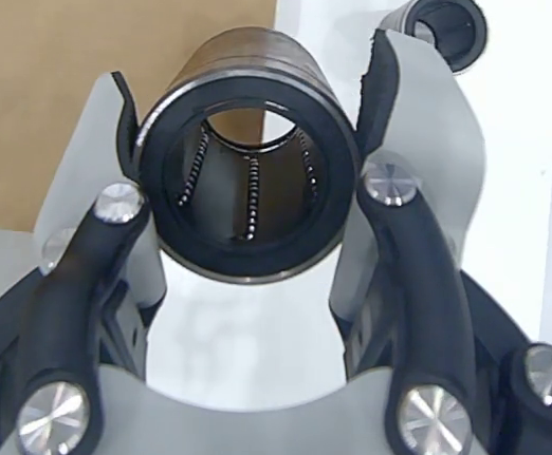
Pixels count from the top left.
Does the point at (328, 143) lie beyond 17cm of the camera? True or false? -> false
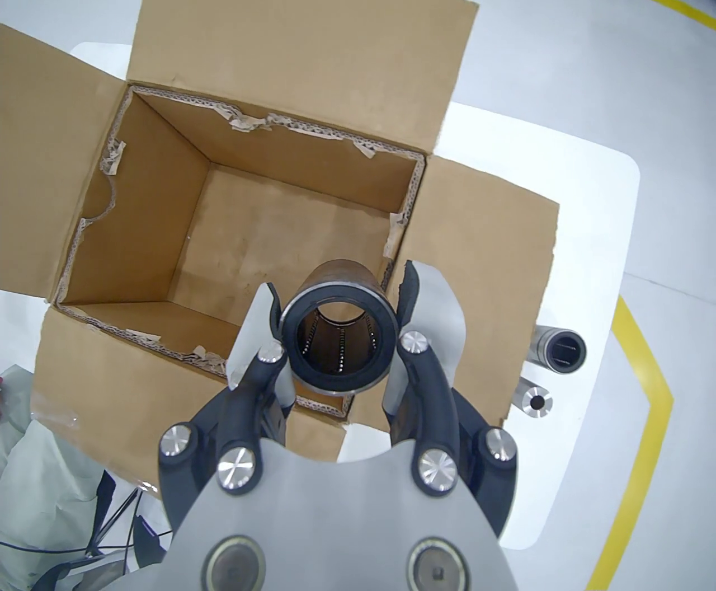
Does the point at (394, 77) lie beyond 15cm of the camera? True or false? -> true
